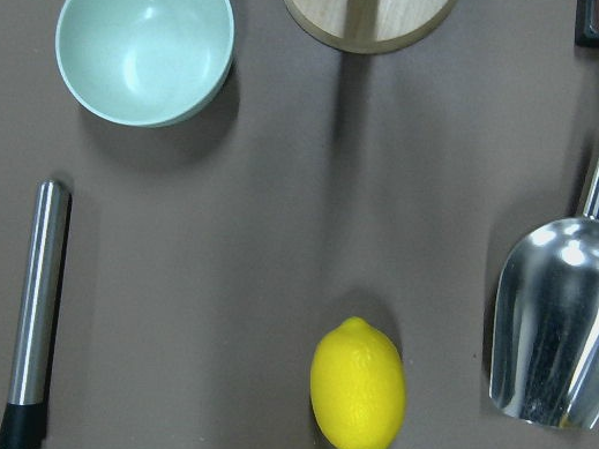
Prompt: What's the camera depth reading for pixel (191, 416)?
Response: 409 mm or so.

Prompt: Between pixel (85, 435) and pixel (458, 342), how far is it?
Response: It comes to 294 mm.

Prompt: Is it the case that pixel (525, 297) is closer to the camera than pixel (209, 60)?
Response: Yes

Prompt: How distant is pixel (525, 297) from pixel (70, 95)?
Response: It comes to 387 mm.

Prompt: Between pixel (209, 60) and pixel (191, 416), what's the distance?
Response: Straight line: 278 mm.

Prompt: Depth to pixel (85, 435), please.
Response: The camera is 415 mm from pixel (85, 435).

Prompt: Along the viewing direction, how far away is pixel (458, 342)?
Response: The depth is 397 mm.

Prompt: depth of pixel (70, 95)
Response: It's roughly 443 mm from the lens.

